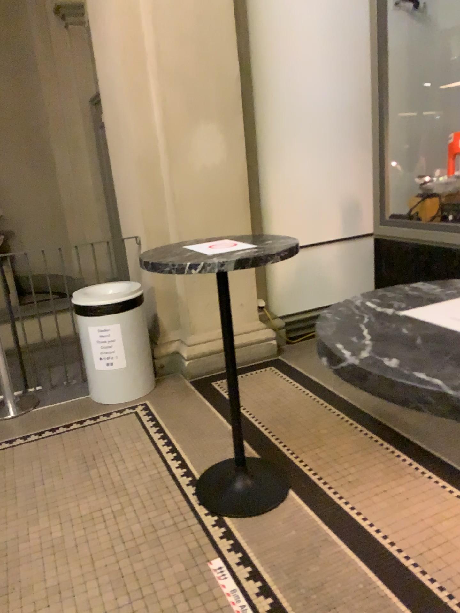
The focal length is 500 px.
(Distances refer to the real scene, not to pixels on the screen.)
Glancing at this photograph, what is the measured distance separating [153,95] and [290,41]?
1271mm

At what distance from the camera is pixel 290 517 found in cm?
208

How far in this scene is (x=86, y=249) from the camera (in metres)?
3.60

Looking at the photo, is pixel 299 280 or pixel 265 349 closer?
pixel 265 349

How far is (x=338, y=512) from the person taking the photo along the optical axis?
2084 millimetres

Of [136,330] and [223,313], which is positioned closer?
[223,313]

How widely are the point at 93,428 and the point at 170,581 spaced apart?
4.42ft

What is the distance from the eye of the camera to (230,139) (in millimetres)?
3420

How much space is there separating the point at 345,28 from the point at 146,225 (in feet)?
7.27

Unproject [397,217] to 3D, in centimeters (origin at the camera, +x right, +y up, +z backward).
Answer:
(101, 49, -303)

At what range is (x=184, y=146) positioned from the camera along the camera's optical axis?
3.30m

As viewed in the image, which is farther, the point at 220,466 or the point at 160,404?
the point at 160,404

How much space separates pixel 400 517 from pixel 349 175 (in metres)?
2.91

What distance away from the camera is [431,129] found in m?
4.44

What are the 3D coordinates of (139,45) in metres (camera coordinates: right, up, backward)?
(-0.56, 1.59, -3.14)

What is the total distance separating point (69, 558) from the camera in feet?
6.46

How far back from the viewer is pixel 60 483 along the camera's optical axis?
2461 mm

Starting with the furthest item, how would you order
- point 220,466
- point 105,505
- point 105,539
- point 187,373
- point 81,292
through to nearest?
point 187,373 > point 81,292 > point 220,466 > point 105,505 > point 105,539

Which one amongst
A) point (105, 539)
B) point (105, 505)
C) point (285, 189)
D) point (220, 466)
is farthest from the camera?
point (285, 189)

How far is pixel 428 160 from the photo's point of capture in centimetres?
448

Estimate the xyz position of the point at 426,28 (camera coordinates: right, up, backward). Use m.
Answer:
(1.68, 2.30, -4.28)

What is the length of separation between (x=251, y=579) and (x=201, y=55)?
2.96 m

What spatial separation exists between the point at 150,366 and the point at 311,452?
60.8 inches
